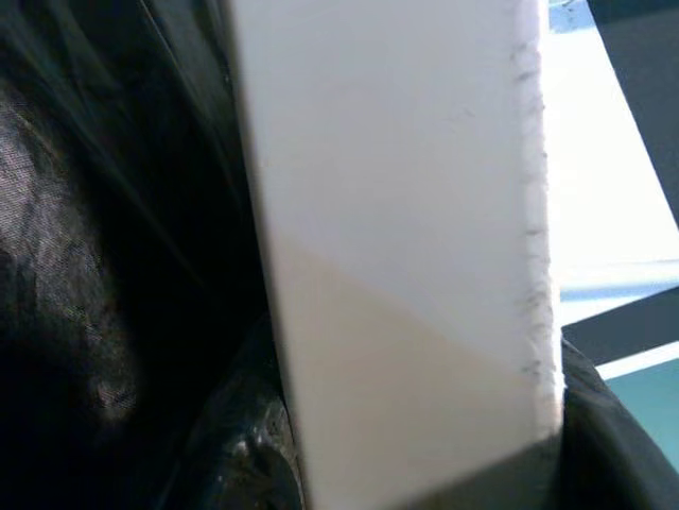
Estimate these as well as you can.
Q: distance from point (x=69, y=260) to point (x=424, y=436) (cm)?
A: 7.1 cm
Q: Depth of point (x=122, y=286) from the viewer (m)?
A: 0.088 m
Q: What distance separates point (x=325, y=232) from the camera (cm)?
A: 5.9 cm
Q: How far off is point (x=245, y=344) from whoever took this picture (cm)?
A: 7.2 cm
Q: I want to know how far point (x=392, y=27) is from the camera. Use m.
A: 0.055 m
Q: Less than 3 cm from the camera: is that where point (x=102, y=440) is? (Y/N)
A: N
